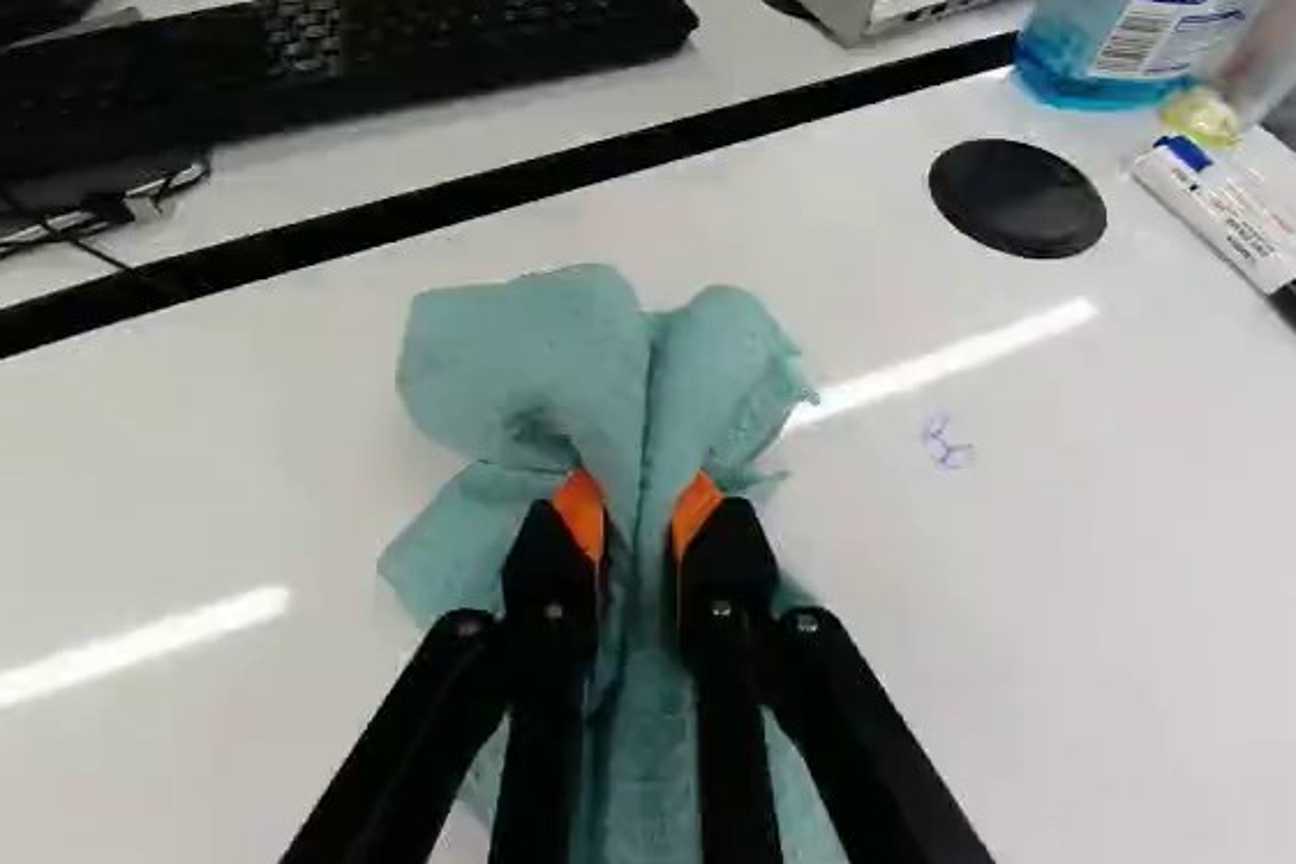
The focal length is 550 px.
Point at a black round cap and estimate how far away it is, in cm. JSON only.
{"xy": [1010, 195], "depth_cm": 29.4}
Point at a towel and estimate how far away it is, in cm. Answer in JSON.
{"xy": [541, 375], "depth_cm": 15.8}
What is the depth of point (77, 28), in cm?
37.1
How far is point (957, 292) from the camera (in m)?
0.265
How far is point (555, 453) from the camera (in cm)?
16.8
